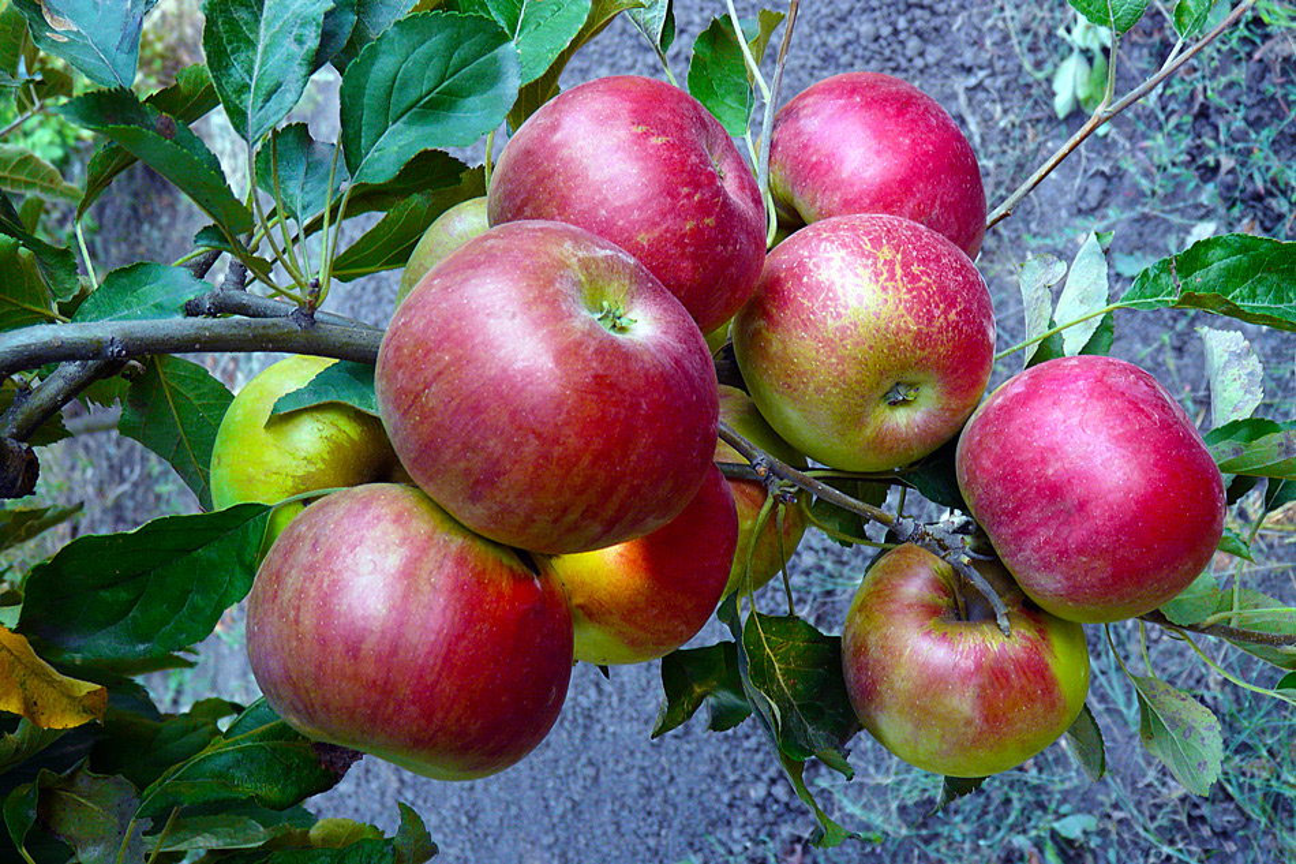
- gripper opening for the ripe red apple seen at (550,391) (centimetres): 7.7
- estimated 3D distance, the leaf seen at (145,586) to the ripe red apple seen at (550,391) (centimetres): 12.5
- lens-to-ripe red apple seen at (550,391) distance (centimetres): 27.3
